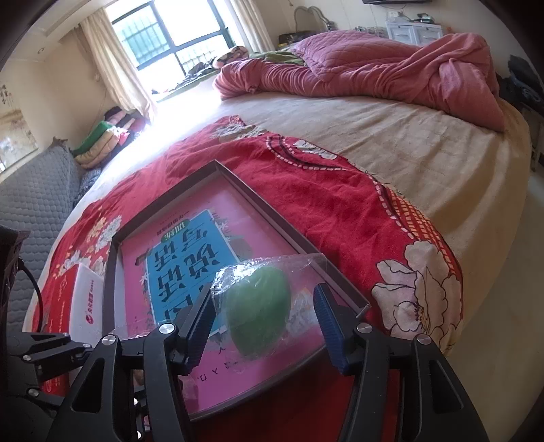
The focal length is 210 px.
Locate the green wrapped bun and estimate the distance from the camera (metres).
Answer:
[258,321], 0.116 metres

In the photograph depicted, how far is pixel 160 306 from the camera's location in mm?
194

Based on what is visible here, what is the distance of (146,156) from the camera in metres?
0.716

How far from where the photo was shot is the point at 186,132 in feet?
2.284

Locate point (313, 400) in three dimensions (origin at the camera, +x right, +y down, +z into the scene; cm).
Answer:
(3.0, 10.9, 10.2)

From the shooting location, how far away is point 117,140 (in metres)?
1.379

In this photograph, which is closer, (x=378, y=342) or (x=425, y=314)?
(x=378, y=342)

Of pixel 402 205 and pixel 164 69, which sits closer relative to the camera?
pixel 402 205

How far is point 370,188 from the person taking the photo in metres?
0.190

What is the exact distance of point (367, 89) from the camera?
0.379m

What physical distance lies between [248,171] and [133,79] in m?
2.635

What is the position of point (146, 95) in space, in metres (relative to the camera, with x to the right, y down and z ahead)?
(-1.448, -1.641, 1.787)

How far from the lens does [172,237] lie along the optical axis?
265mm

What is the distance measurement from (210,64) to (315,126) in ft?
10.171

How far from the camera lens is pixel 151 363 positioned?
0.053 metres

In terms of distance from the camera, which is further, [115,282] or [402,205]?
[115,282]

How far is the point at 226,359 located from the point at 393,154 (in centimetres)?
29.8
